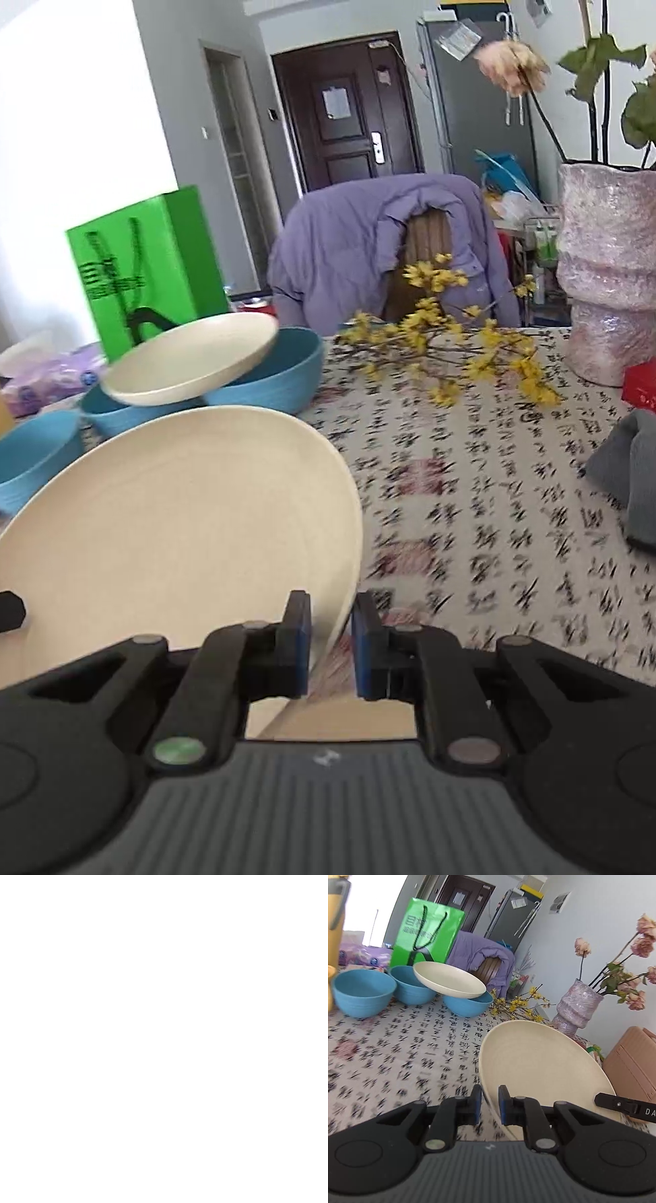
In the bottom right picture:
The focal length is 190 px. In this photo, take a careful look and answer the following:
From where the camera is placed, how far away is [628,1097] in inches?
18.48

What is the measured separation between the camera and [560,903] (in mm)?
1686

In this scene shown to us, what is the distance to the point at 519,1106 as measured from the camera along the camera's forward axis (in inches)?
3.92

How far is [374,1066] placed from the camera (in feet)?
0.849

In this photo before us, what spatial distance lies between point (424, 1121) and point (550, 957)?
1942 mm

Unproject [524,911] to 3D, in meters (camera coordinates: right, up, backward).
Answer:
(0.510, 2.001, -2.423)

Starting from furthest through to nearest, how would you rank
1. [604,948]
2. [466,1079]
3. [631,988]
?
[604,948], [631,988], [466,1079]

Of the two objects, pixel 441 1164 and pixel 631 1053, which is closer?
pixel 441 1164

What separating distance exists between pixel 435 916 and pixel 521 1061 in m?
0.463

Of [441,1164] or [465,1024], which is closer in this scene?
[441,1164]

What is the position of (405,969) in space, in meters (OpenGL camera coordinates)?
(-0.240, 0.194, -0.458)

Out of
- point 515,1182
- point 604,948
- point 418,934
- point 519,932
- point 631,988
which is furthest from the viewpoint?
point 519,932

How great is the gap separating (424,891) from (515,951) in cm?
227.0

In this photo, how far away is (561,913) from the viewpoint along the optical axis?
1675 mm

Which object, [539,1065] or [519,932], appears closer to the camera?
[539,1065]

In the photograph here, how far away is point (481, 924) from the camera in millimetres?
3953

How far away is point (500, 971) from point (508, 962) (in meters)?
0.079

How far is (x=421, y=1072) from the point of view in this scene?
298mm

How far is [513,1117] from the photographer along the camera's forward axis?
0.317 feet

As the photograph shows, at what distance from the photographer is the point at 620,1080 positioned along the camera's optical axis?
1.736 ft

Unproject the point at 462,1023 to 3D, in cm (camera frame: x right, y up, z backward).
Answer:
(-7.6, 4.0, -48.2)

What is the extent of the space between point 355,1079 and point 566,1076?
305 mm

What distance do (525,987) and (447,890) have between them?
3.549 m
